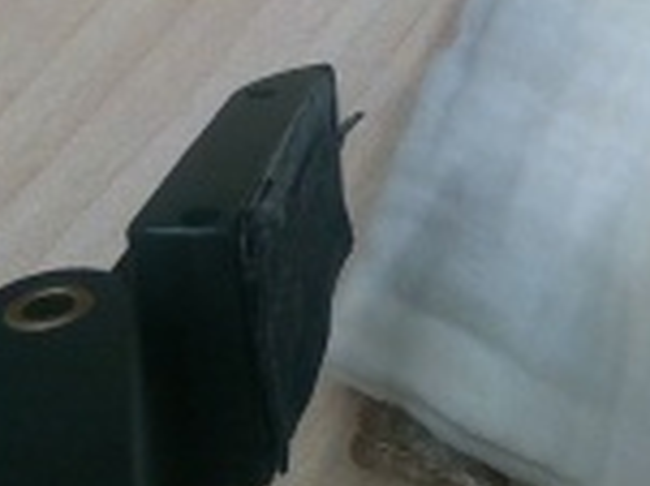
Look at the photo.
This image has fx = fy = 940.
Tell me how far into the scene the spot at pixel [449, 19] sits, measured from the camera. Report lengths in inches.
Approximately 5.9in.

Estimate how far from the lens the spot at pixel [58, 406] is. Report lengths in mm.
Looks like 67mm.

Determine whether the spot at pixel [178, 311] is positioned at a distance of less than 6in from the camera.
Yep

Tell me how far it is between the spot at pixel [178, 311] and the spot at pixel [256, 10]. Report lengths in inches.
3.4in or so.

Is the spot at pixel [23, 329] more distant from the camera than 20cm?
Nope

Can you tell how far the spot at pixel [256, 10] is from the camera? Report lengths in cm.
The depth is 15.3cm.

